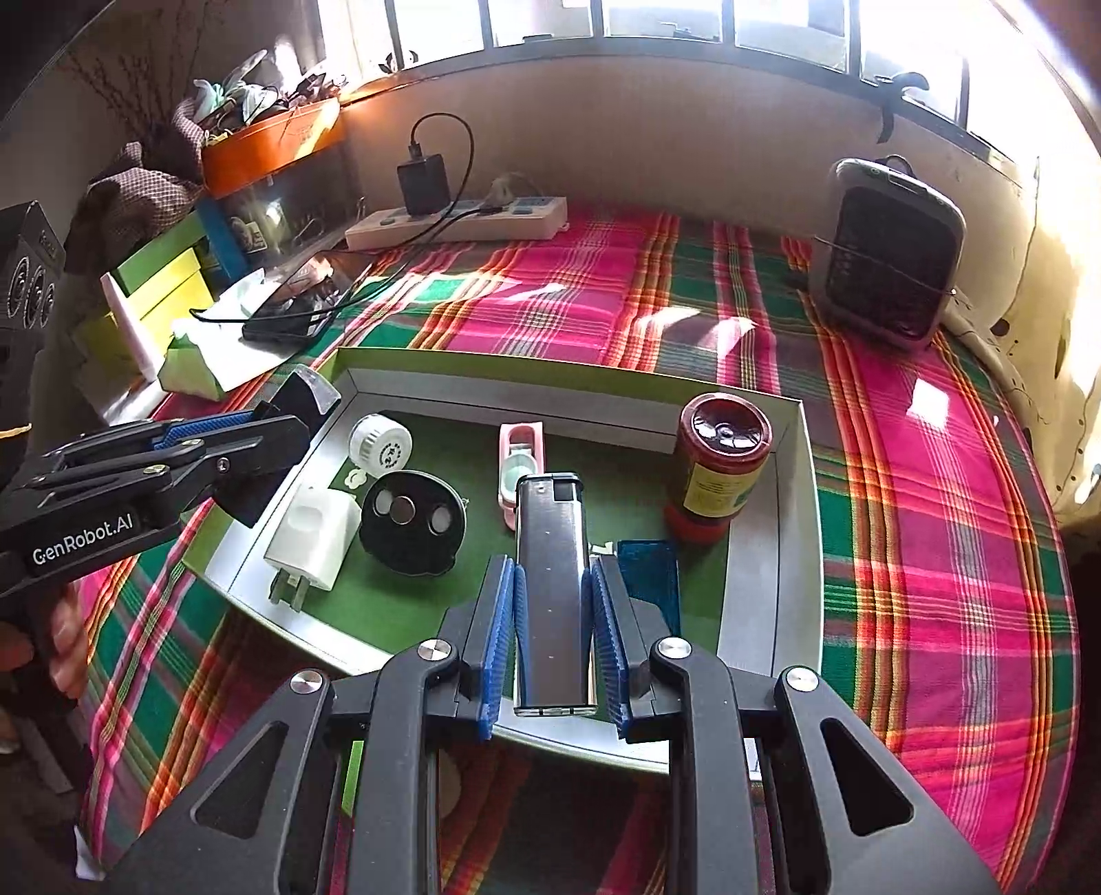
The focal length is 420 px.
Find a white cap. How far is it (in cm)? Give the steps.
Location: (380, 445)
Edges: (367, 472), (392, 420)
Size in pixels = √((392 - 367)² + (472 - 420)²) = 58 px
Actual size ≈ 2.6 cm
Depth = focal length × actual size / size in pixels = 420 × 2.6 / 58 = 18.8 cm
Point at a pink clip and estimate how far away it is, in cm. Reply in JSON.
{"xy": [521, 443], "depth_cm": 17.5}
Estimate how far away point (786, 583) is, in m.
0.139
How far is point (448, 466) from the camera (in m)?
0.197
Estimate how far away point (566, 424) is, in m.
0.204
